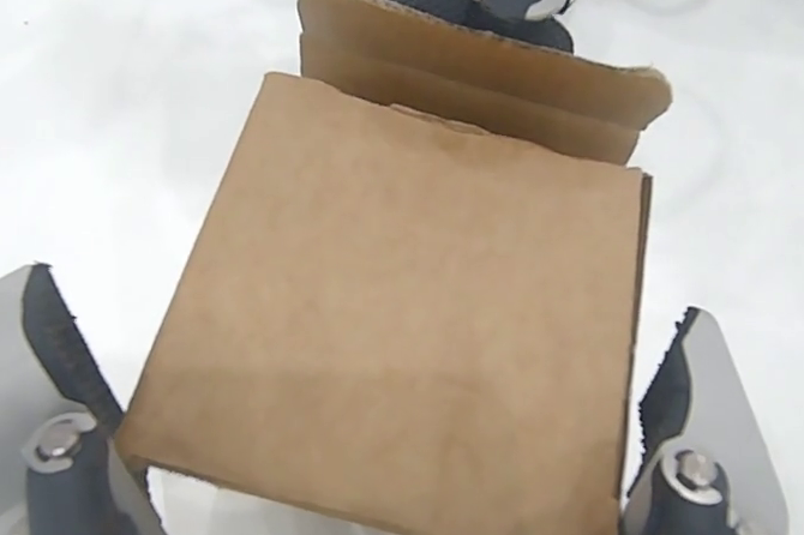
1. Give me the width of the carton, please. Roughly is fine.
The carton: about 9 centimetres.
